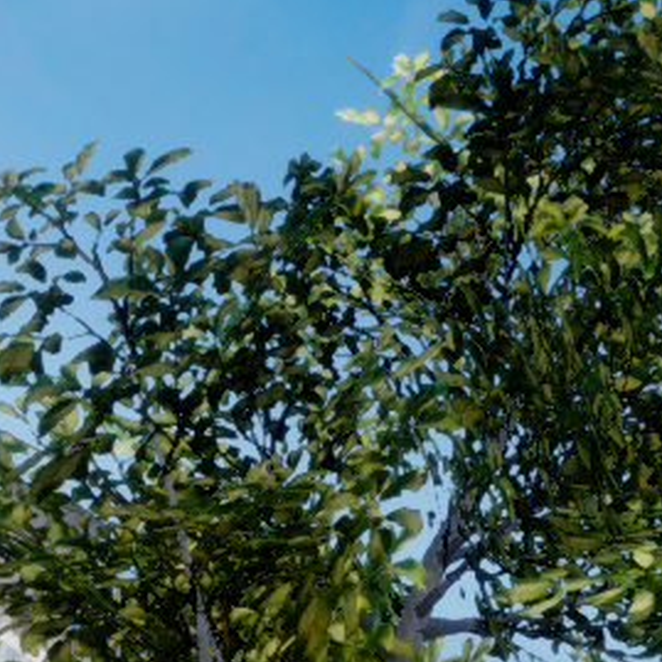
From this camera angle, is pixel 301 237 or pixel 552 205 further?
pixel 552 205

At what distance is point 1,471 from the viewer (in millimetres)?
2610

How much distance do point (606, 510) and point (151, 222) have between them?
2.37 m

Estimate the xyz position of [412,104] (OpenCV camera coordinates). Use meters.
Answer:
(0.49, -1.41, 5.67)

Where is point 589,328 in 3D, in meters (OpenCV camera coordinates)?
(1.45, 0.03, 4.84)

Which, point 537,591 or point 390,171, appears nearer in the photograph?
point 537,591

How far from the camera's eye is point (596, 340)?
4.44 metres

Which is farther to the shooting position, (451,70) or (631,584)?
(451,70)

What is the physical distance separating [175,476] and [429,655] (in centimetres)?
288

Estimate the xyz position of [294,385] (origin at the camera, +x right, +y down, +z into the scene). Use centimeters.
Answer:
(-25, 37, 516)

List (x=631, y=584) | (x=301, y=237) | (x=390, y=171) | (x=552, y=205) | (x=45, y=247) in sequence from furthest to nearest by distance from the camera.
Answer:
(x=390, y=171), (x=552, y=205), (x=631, y=584), (x=45, y=247), (x=301, y=237)

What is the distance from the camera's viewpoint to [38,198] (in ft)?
10.9

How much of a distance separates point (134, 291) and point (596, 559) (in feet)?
9.22

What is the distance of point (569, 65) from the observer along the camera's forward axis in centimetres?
462

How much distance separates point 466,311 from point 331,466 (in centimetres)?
148

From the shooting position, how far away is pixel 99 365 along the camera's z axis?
2039mm

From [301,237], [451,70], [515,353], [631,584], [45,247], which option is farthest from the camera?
[451,70]

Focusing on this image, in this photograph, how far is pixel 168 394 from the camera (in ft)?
16.5

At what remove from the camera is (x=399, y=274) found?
5271 mm

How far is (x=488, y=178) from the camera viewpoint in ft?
16.3

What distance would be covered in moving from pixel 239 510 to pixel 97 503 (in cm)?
147

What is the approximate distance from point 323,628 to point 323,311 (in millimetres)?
3844

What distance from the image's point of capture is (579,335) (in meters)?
4.59
